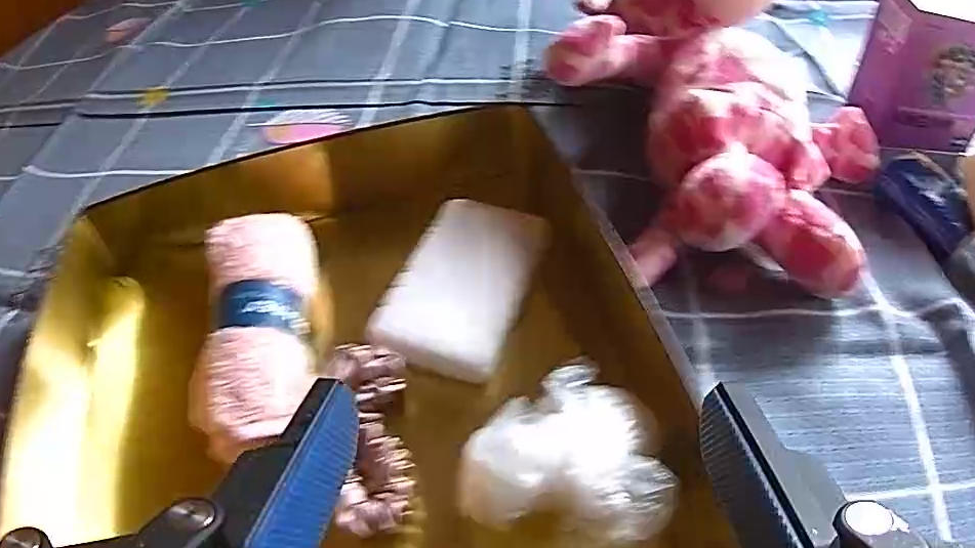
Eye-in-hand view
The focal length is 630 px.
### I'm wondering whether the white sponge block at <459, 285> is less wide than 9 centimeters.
Yes

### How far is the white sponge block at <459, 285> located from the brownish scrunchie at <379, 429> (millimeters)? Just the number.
79

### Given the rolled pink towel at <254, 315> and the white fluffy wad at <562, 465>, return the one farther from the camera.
rolled pink towel

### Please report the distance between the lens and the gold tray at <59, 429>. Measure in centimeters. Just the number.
23.1

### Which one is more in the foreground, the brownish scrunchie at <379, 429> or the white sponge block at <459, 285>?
brownish scrunchie

